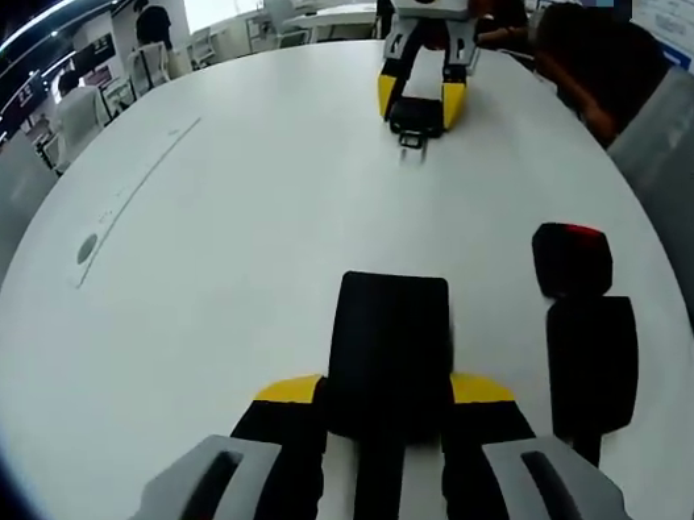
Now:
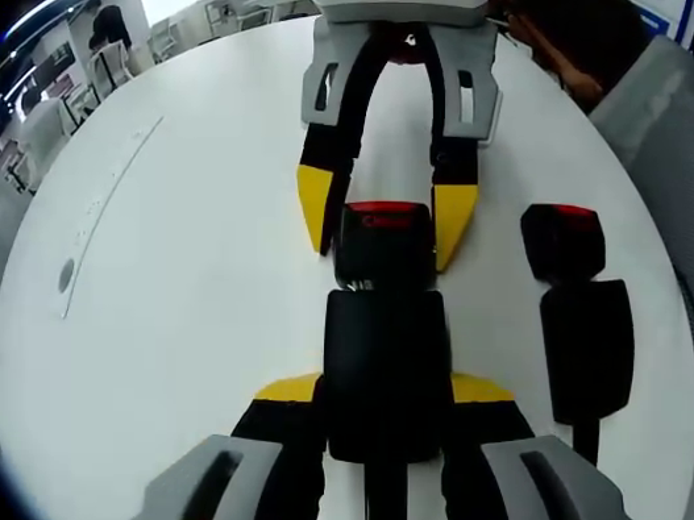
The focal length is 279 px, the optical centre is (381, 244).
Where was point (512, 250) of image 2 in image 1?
[522, 266]
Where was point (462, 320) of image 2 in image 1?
[468, 327]
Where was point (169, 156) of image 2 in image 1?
[201, 156]
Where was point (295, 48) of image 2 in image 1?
[331, 69]
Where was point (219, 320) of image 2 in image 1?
[232, 306]
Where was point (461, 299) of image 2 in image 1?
[468, 305]
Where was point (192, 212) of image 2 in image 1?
[220, 208]
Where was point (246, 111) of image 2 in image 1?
[279, 123]
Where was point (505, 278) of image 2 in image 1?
[512, 291]
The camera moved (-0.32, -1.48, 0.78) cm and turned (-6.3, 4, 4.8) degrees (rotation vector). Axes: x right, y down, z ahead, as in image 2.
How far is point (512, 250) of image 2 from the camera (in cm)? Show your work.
In image 1: (522, 266)
Lens distortion: too large to triangulate
Depth ≈ 15.9 cm
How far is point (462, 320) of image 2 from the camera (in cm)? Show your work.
In image 1: (468, 327)
Lens distortion: small
Without the rotation = (468, 327) rotated by (6.3, -4, -4.8) degrees = (450, 287)
Shift in y = 287 - 320 = -33 px
Pixels from centre = 287 - 244 = 43 px
Depth = (focal length · move down - pixels from centre · move ahead) / shift = (279 · (-1.48) - 43 · 0.78) / (-33) = (-412.92 - 33.54) / (-33) = -446.46 / (-33) = 13.5 cm
